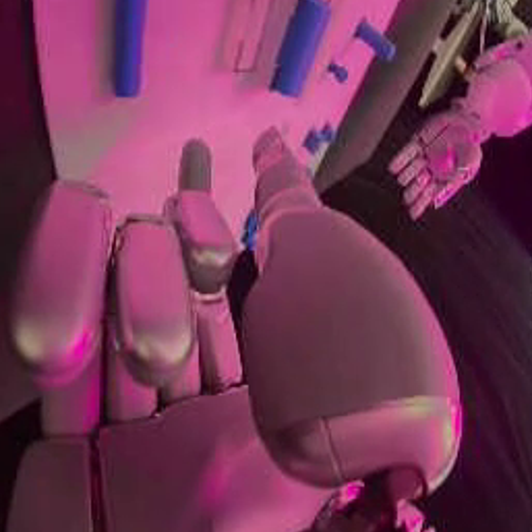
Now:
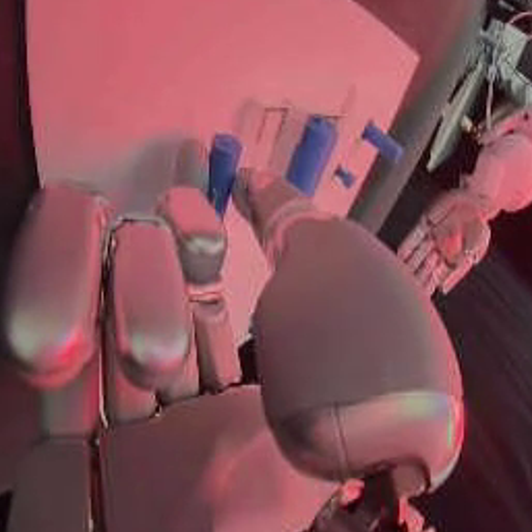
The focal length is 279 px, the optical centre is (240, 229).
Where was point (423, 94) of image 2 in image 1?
[417, 10]
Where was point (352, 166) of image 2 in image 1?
[346, 63]
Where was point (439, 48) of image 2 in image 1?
out of view
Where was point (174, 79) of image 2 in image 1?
out of view
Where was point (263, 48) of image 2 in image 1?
out of view
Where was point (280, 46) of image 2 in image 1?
out of view
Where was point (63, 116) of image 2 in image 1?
out of view
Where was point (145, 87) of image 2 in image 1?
out of view
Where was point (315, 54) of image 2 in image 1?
out of view
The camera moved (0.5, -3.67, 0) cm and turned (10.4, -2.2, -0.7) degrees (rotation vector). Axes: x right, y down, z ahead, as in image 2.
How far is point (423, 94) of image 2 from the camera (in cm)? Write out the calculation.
Same point in image 1: (417, 10)
Lens distortion: too large to triangulate
Depth by eye ≈ 38.3 cm
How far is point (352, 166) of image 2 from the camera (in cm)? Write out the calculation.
Same point in image 1: (346, 63)
Lens distortion: too large to triangulate
Depth by eye ≈ 31.8 cm
